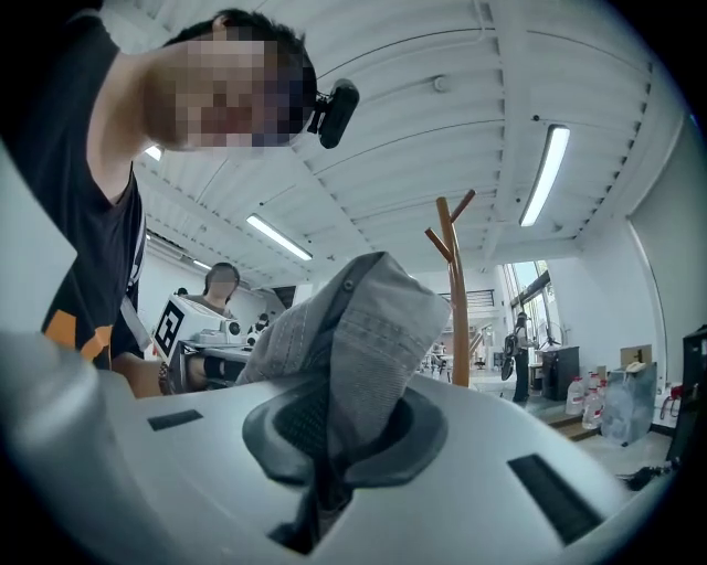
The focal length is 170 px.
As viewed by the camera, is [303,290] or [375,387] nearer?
[375,387]

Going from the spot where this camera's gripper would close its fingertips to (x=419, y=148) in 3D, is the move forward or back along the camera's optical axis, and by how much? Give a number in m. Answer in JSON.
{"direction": "forward", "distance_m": 1.109}

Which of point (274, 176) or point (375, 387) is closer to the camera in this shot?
point (375, 387)

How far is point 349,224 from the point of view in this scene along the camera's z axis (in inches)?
91.15

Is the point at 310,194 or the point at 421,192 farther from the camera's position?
the point at 310,194

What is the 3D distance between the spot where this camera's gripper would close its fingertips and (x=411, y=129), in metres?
1.710

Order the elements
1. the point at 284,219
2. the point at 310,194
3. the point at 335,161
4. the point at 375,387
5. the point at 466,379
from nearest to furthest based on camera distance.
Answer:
the point at 375,387
the point at 466,379
the point at 335,161
the point at 310,194
the point at 284,219

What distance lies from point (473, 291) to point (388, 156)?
728.8cm

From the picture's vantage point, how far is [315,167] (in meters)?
1.538

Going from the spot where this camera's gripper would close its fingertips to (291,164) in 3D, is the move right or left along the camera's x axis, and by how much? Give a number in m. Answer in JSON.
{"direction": "left", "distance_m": 0.614}

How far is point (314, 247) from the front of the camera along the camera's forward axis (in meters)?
3.090

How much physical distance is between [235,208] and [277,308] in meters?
4.509

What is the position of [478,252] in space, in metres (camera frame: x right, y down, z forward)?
(2.196, -0.489, 2.441)

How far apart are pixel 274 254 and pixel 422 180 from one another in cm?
311.6

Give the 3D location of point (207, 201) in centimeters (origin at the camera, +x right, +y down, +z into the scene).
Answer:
(-223.7, -123.6, 198.1)

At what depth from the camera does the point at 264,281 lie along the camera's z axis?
16.384 ft

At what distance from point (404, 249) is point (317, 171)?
1944 mm

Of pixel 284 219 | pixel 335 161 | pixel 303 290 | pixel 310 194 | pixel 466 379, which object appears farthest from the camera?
pixel 303 290

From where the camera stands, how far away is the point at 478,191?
1480 mm

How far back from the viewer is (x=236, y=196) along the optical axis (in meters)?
1.933

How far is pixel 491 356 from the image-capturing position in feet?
16.715

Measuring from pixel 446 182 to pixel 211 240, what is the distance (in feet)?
14.664

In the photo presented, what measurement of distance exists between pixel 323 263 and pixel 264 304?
11.290ft

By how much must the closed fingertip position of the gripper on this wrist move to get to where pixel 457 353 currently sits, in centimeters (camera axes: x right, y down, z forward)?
(22.0, 9.3, 17.8)

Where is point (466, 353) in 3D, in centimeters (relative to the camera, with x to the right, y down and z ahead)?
(22.7, 14.4, 27.4)

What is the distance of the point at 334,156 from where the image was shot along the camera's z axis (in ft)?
4.603

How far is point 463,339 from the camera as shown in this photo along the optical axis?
0.943 feet
